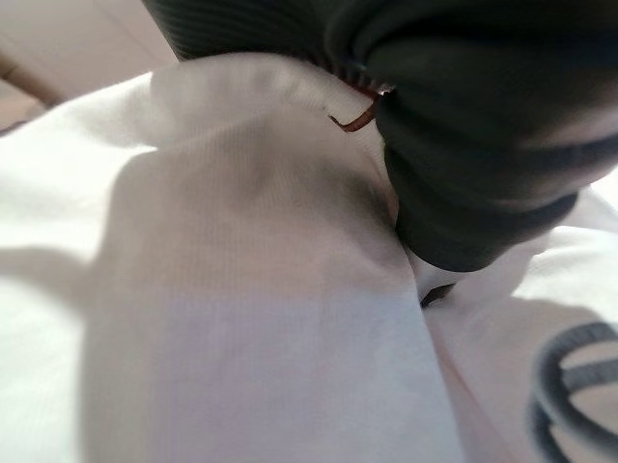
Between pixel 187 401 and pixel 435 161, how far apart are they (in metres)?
0.09

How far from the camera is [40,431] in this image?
0.08m

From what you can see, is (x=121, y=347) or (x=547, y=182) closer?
(x=547, y=182)

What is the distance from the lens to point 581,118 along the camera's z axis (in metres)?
0.05

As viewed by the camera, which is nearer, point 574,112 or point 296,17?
point 574,112

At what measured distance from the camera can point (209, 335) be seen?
89mm

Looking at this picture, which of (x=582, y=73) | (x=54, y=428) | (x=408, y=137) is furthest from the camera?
(x=54, y=428)

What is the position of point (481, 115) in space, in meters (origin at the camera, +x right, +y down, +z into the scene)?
(0.027, -0.022, 0.050)

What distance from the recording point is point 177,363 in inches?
3.37

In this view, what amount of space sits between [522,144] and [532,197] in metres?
0.01

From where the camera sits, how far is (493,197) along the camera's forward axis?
0.06 m

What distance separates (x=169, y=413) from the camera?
3.22 inches

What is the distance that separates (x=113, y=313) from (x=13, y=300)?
0.04 metres

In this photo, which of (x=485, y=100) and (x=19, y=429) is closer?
(x=485, y=100)

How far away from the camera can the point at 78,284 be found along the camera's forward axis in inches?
3.98

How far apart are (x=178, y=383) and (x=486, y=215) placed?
0.09 meters

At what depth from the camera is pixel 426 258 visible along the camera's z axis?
0.239ft

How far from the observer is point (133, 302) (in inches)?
3.67

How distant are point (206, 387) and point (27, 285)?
2.97 inches

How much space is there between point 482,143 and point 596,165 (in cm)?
2.2

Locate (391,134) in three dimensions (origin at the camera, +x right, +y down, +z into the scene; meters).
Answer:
(0.015, -0.025, 0.064)

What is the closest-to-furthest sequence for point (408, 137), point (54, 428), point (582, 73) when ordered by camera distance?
point (582, 73) → point (408, 137) → point (54, 428)

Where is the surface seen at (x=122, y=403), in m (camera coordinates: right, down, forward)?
(-0.056, 0.044, 0.085)
